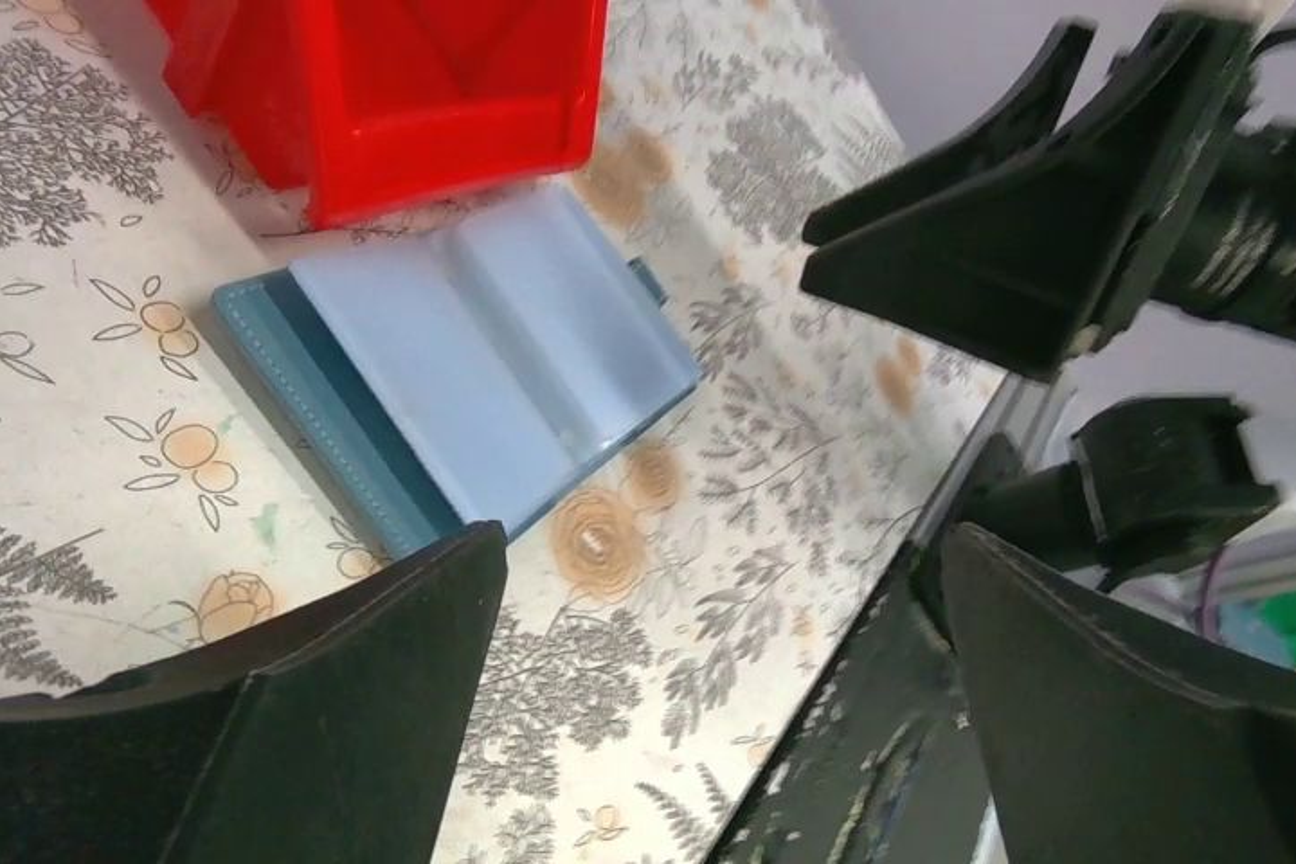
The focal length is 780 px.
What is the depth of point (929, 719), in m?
0.380
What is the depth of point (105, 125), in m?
0.210
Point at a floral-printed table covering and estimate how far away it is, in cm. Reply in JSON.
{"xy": [157, 530], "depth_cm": 18.6}
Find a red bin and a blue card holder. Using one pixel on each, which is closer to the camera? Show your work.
Red bin: at (337, 76), depth: about 20.0 cm
Blue card holder: at (470, 359), depth: about 25.3 cm
Depths: 20.0 < 25.3
Answer: red bin
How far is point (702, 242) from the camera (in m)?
0.392
